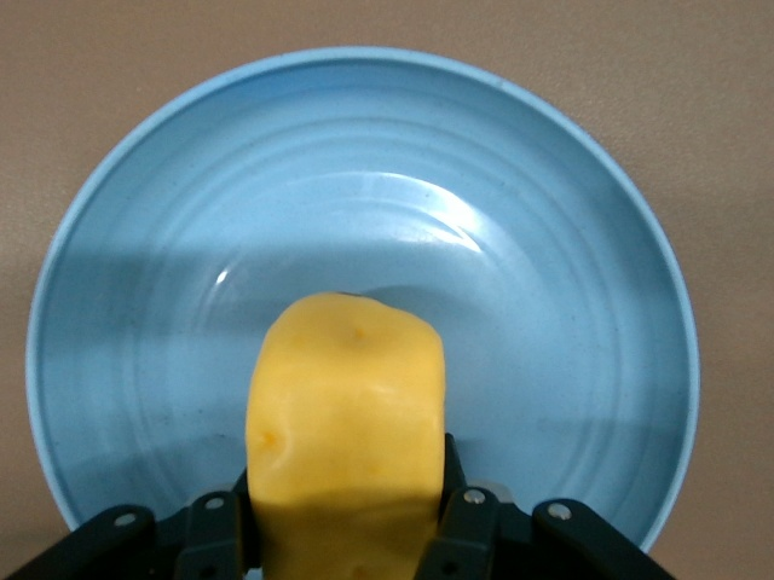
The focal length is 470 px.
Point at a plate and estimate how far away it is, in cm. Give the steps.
Position in the image: (404, 178)
Endpoints: (38, 279), (690, 304)
Span in the image = √((690 − 38)² + (304 − 279)²) = 652 px
Physical span ≈ 18.3 cm
Depth = focal length × physical span / span in the image = 470 × 18.3 / 652 = 13.2 cm
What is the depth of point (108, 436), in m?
0.152
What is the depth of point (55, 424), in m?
0.144
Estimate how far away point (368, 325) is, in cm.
13.0
